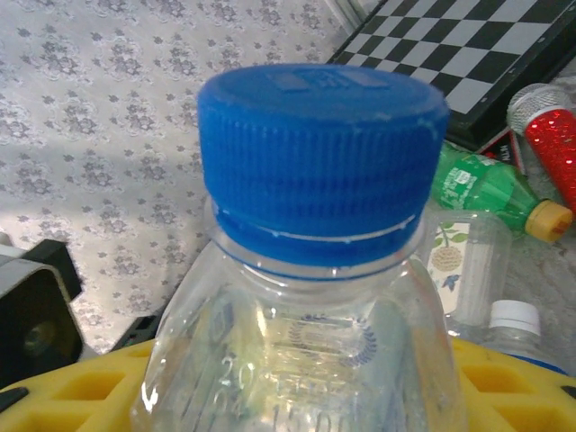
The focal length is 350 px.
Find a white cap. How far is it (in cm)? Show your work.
Location: (513, 319)
Opposite edges: (514, 327), (519, 301)
Apparent span = sqrt((519 - 514)^2 + (327 - 301)^2) = 26 px
Actual span: about 1.9 cm
Depth = focal length * actual span / apparent span = 350 * 1.9 / 26 = 25.6 cm
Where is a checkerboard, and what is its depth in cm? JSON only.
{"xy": [468, 54], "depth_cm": 41.2}
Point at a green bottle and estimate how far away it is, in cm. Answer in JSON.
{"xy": [477, 184], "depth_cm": 30.1}
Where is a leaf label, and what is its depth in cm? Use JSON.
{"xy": [459, 262], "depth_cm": 27.4}
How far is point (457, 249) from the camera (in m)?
0.279
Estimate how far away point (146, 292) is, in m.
0.672
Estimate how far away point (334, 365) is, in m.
0.067
